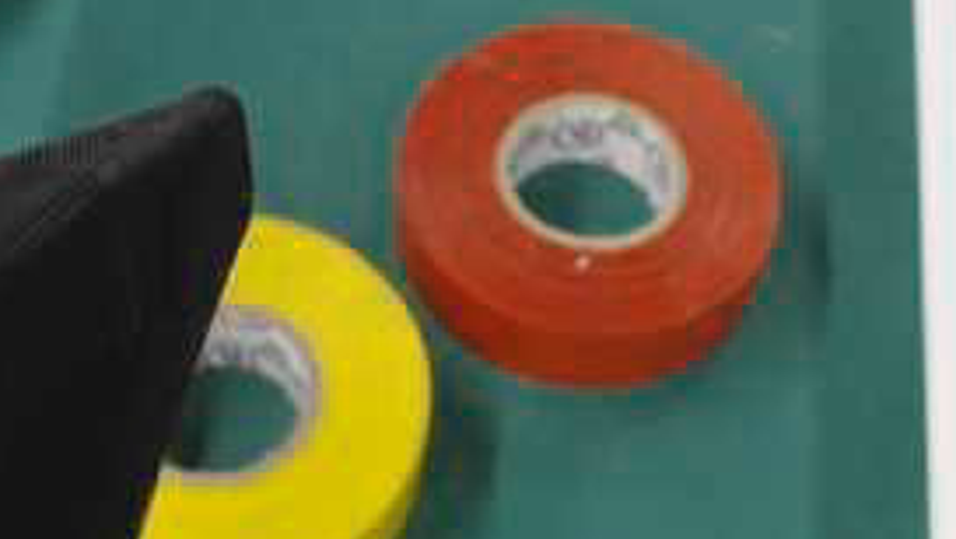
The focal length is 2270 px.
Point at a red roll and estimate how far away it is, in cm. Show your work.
Location: (565, 306)
Opposite edges: (397, 204), (779, 204)
Span in the image = 779 - 397 = 382 px
Real span ≈ 7.1 cm
Distance from the camera = focal length × real span / span in the image = 2270 × 7.1 / 382 = 42.2 cm
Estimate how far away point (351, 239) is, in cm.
42.5
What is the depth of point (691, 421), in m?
0.412
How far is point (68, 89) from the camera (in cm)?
43.7
